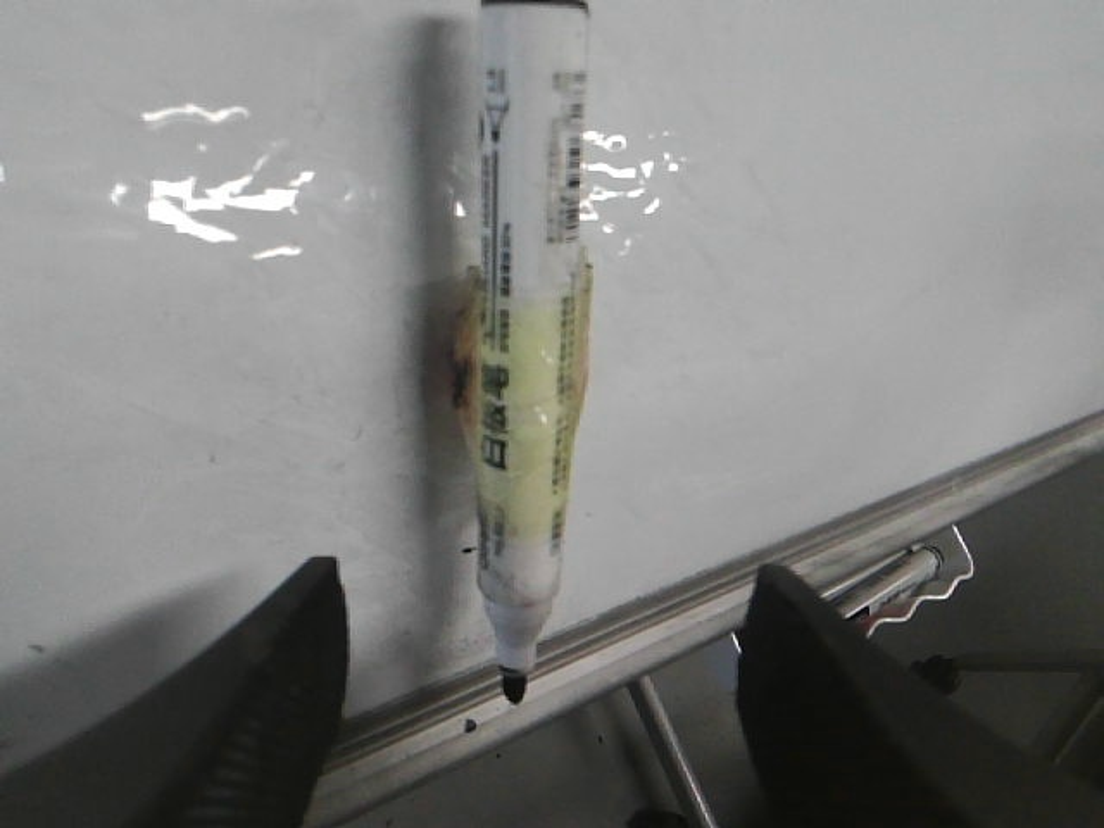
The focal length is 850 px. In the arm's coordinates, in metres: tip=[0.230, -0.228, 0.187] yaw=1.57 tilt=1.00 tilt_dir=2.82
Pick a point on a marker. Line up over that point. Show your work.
Marker: pixel (526, 345)
Spot straight below the gripper: (391, 709)
Gap right in the image ≈ -0.009 m, ignoring height (the point only appears right of the landing spot because of the viewpoint)
Gap up in the image ≈ 0.038 m
Image right, in the arm's axes = (cos(yaw), sin(yaw)) = (cos(1.57), sin(1.57)) = (0.001, 1.000)
Image up, in the arm's axes = (-sin(yaw), cos(yaw)) = (-1.000, 0.001)
Move = gap right · image right + gap up · image up = -0.009 · (0.001, 1.000) + 0.038 · (-1.000, 0.001) = (-0.038, -0.009) m
Goal = tip + move = (0.230, -0.228) + (-0.038, -0.009) = (0.192, -0.237) m
Distance to move = √((-0.038)² + (-0.009)²) = 0.039 m
Lined up already (within 0.02 m)? 0.039 ≥ 0.02, so no
